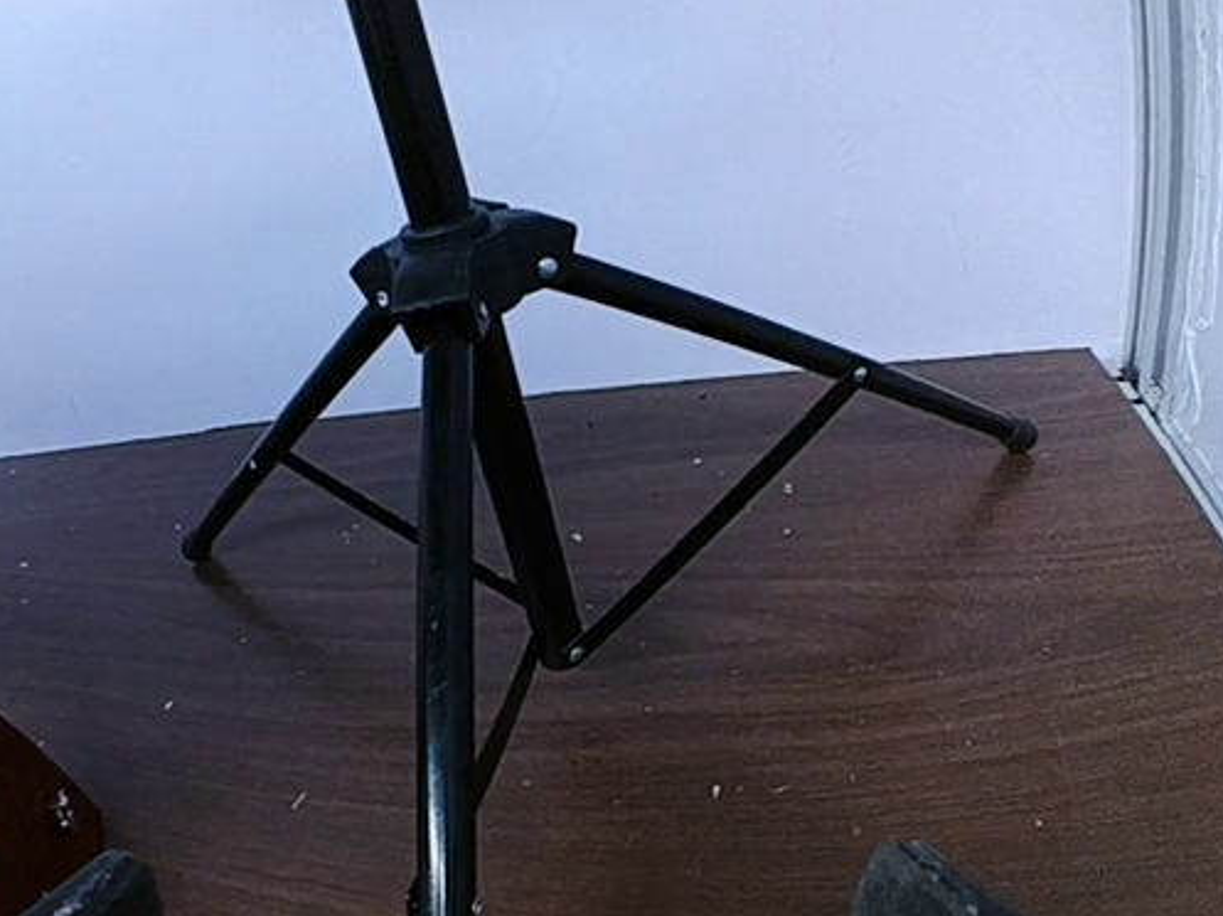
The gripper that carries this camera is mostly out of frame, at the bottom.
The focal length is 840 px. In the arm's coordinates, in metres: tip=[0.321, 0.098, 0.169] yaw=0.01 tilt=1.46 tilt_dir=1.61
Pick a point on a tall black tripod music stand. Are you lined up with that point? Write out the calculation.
Tall black tripod music stand: at (468, 257)
Spot straight below the gripper: below the image
Gap right in the image ≈ 0.000 m
Gap up in the image ≈ 0.163 m
Image right, in the arm's axes = (cos(yaw), sin(yaw)) = (cos(0.01), sin(0.01)) = (1.000, 0.010)
Image up, in the arm's axes = (-sin(yaw), cos(yaw)) = (-0.010, 1.000)
Move = gap right · image right + gap up · image up = 0.000 · (1.000, 0.010) + 0.163 · (-0.010, 1.000) = (-0.002, 0.163) m
Target = tip + move = (0.321, 0.098) + (-0.002, 0.163) = (0.319, 0.261) m
Length of the move = √((-0.002)² + 0.163²) = 0.163 m
Lined up (within 0.02 m)? 0.163 ≥ 0.02, so no
